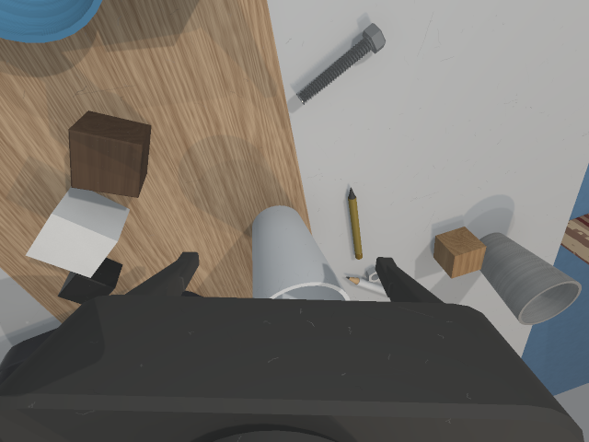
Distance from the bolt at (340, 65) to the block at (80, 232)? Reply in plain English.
The distance from the block at (80, 232) to the bolt at (340, 65) is 21.1 centimetres.

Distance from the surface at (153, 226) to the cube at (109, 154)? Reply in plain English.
The distance from the cube at (109, 154) to the surface at (153, 226) is 9.2 centimetres.

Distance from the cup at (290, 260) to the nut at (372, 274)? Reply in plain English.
The distance from the nut at (372, 274) to the cup at (290, 260) is 17.3 centimetres.

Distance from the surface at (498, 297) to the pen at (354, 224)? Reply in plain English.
The distance from the pen at (354, 224) to the surface at (498, 297) is 31.0 centimetres.

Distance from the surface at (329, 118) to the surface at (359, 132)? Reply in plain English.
The distance from the surface at (359, 132) to the surface at (329, 118) is 3.0 centimetres.

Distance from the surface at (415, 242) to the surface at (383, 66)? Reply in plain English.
The distance from the surface at (383, 66) to the surface at (415, 242) is 19.8 centimetres.

